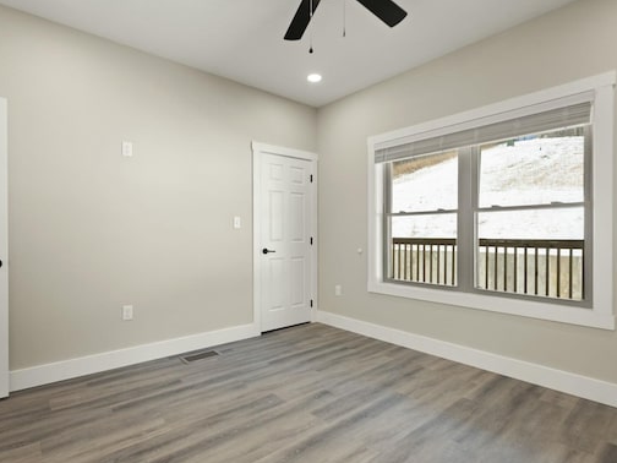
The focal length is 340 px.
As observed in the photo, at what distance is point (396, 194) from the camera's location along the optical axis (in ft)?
13.2

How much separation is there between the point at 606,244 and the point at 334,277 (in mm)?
2768

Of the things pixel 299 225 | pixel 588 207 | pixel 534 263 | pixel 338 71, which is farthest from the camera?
pixel 299 225

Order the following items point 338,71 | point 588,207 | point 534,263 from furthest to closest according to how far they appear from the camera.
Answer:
point 338,71 → point 534,263 → point 588,207

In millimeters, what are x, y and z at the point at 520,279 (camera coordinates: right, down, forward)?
(1975, 455, 3209)

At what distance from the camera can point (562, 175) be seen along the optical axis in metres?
2.80

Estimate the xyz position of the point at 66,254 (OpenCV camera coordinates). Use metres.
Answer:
(-2.03, 0.19, 2.87)

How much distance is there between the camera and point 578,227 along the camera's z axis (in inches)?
108

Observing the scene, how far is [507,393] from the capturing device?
8.52ft

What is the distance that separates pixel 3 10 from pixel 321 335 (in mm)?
4094

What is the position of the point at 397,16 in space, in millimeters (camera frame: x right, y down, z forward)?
(557, -1349, 2204)

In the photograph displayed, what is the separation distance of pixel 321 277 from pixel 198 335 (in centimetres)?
179

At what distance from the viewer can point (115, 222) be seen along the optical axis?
10.2 feet

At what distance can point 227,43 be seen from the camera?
3184mm

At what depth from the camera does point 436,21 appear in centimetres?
285

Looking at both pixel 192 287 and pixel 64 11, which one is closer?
pixel 64 11

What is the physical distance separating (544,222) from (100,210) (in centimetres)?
384

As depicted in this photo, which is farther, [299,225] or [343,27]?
[299,225]

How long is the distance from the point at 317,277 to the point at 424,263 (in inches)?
57.1

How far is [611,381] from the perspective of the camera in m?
2.42

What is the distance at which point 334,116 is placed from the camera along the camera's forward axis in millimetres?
4541

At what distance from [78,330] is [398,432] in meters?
2.68

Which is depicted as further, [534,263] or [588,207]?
[534,263]
